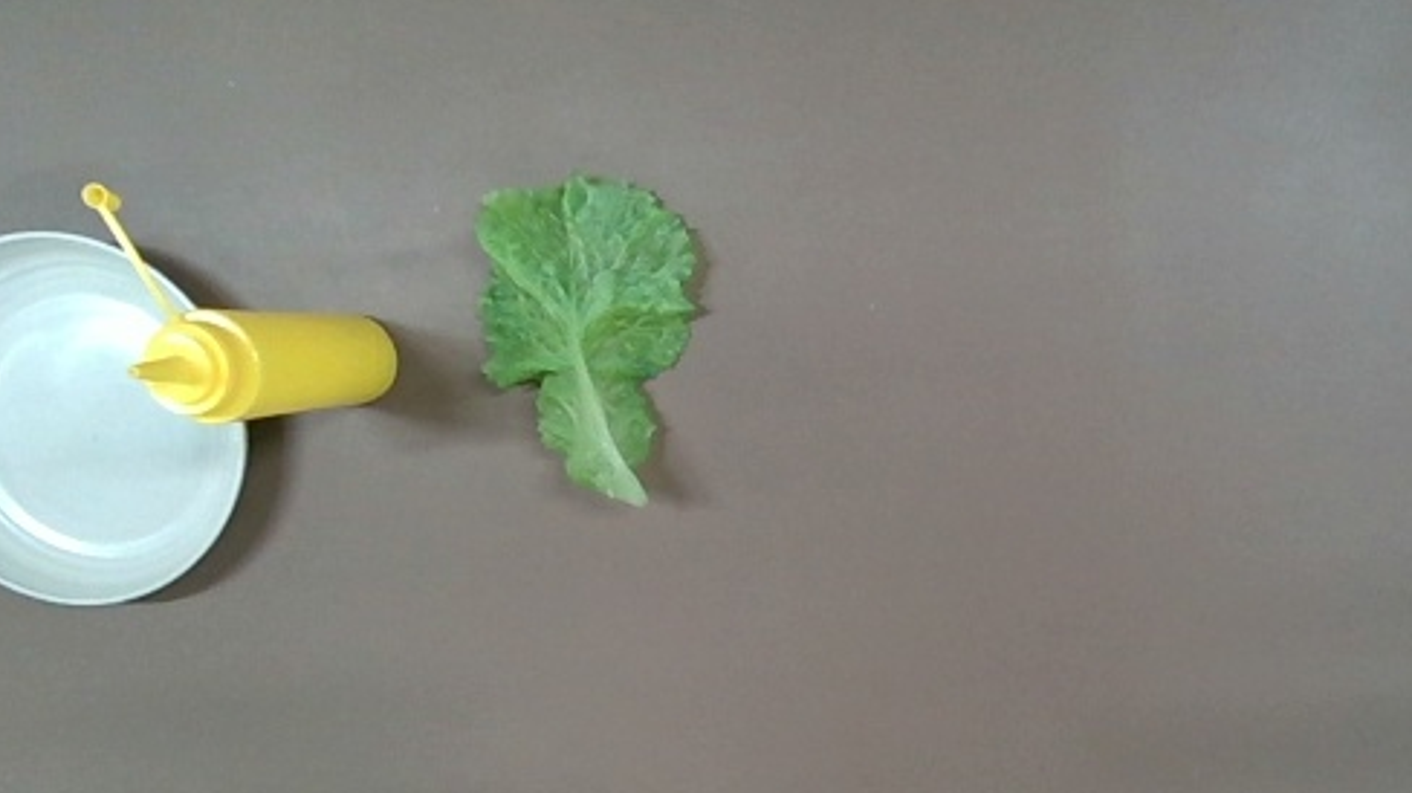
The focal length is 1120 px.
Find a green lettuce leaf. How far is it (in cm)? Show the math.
Location: (585, 311)
Edge pixels: (585, 177), (585, 484)
Size in the image = 484 − 177 = 307 px
Actual size ≈ 15.6 cm
Distance = focal length × actual size ÷ size in the image = 1120 × 15.6 ÷ 307 = 56.9 cm
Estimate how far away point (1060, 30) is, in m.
0.551
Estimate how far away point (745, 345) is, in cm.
58.7
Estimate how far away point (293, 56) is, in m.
0.575
